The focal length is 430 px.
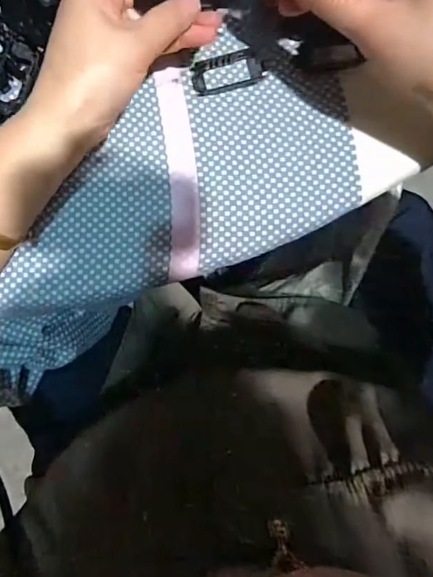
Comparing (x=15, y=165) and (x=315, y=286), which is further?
(x=315, y=286)

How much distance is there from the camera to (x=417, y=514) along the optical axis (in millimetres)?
248

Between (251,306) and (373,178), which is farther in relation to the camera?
(251,306)

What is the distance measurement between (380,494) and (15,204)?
236 mm

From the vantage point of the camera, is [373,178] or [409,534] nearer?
[409,534]

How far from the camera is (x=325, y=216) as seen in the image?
0.29 m

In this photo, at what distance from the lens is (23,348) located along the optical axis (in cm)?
32.6

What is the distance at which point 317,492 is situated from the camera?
279mm

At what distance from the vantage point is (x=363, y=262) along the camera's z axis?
534mm

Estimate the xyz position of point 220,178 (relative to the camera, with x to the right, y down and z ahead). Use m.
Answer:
(0.001, -0.076, 0.280)

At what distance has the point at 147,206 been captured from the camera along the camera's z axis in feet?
0.91

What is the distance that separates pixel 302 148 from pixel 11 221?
19.0cm

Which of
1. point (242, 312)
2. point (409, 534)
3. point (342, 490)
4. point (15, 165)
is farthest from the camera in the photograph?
point (242, 312)

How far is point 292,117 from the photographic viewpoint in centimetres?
28.3

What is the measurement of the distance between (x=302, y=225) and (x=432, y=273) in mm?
391

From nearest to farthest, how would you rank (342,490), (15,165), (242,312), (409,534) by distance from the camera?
(15,165)
(409,534)
(342,490)
(242,312)

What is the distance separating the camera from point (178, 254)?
281 millimetres

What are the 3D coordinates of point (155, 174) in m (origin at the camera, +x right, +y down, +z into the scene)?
(-0.042, -0.079, 0.274)

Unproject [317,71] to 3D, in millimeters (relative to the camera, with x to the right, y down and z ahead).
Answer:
(68, -152, 285)

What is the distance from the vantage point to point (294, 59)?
279mm

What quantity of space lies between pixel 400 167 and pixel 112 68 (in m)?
0.21

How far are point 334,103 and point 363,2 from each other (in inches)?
3.76

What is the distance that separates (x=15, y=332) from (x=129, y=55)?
0.23m
